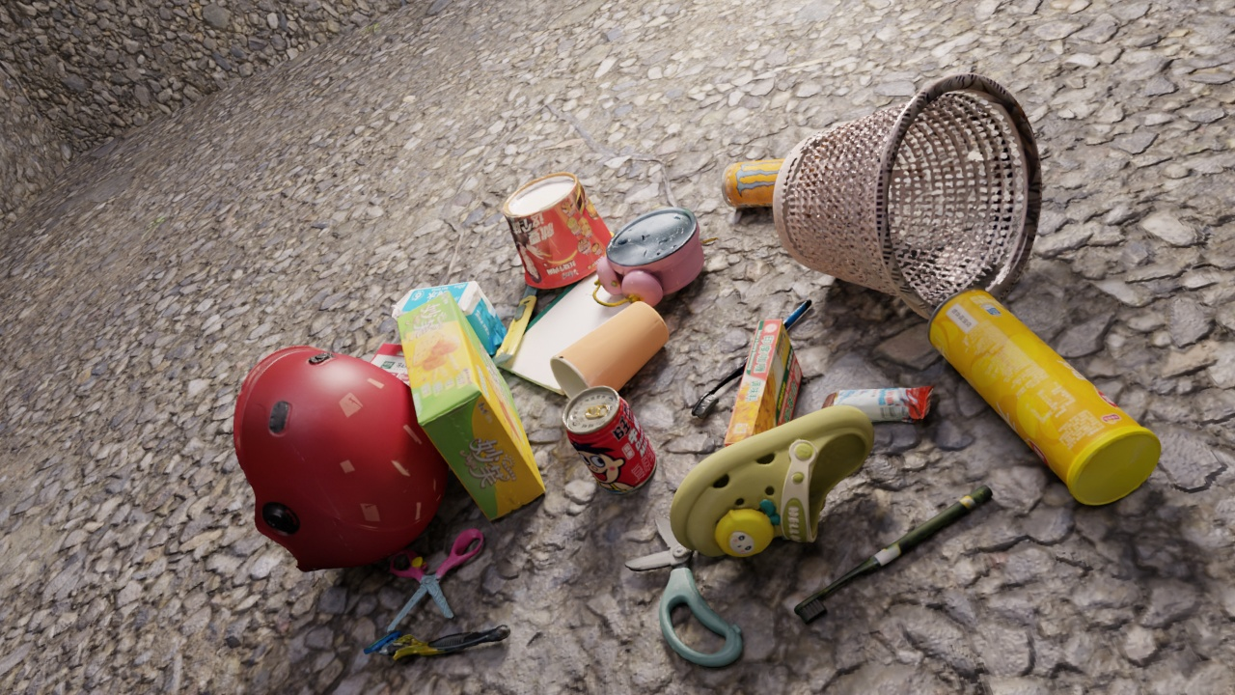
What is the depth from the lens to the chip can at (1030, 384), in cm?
73.0
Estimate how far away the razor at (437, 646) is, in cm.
81.5
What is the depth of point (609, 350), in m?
0.945
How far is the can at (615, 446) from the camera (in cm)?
86.6
